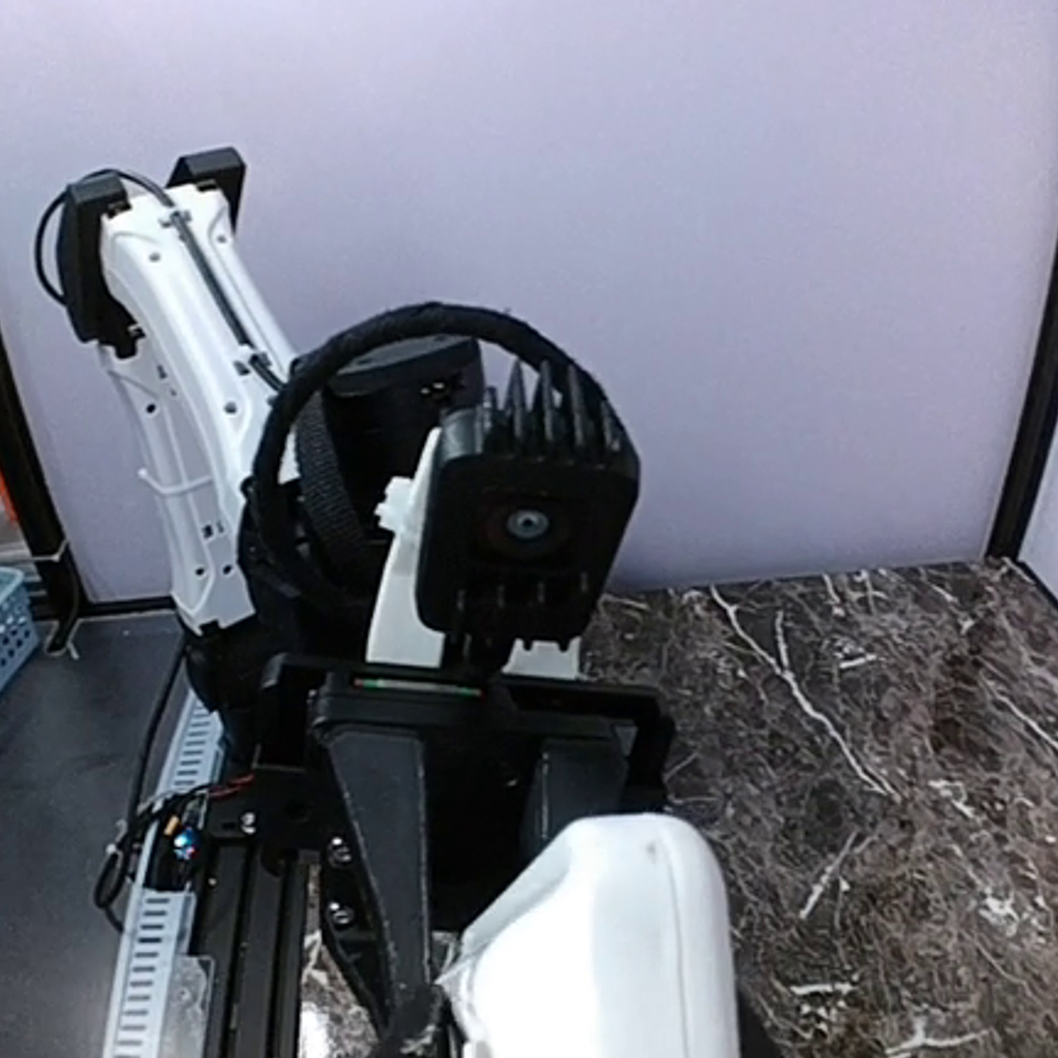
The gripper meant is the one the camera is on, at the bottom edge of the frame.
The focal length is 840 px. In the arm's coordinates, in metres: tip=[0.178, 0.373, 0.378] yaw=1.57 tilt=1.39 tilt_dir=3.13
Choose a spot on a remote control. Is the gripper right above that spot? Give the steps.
Remote control: pixel (607, 1007)
Spot straight below the gripper: (574, 1017)
Gap right in the picture ≈ 0.002 m
Gap up in the picture ≈ -0.013 m
Picture right, in the arm's axes = (cos(yaw), sin(yaw)) = (cos(1.57), sin(1.57)) = (0.001, 1.000)
Picture up, in the arm's axes = (-sin(yaw), cos(yaw)) = (-1.000, 0.001)
Move = gap right × picture right + gap up × picture up = 0.002 × (0.001, 1.000) + (-0.013) × (-1.000, 0.001) = (0.013, 0.002) m
New position = tip + move = (0.178, 0.373) + (0.013, 0.002) = (0.191, 0.375) m
Distance to move = √(0.013² + 0.002²) = 0.013 m
Lined up (within 0.02 m)? 0.013 < 0.02, so yes
